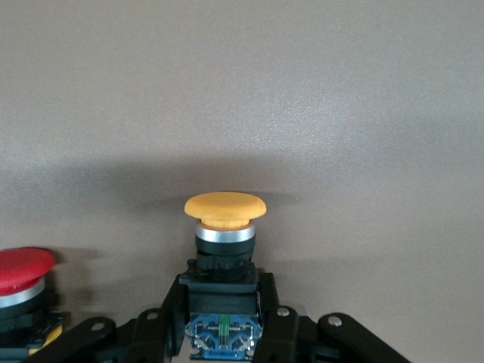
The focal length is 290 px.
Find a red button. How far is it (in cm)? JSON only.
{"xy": [23, 265], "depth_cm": 14.4}
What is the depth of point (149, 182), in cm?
15.9
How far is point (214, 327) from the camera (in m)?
0.139
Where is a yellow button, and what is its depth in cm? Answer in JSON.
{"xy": [225, 211], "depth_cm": 13.5}
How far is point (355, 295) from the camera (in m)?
0.167
